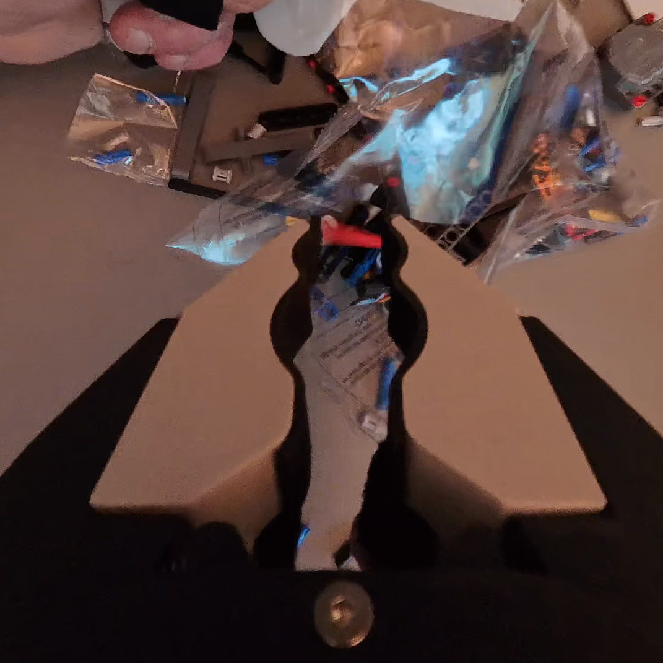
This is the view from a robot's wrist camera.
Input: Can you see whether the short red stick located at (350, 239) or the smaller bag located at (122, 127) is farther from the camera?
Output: the smaller bag
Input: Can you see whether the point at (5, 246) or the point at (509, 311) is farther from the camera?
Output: the point at (5, 246)
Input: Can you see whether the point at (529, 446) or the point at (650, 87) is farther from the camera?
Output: the point at (650, 87)
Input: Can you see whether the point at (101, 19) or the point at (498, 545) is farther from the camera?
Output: the point at (101, 19)
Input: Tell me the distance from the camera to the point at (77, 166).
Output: about 9.1 in
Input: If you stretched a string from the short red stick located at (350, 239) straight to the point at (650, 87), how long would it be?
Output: about 7.9 in
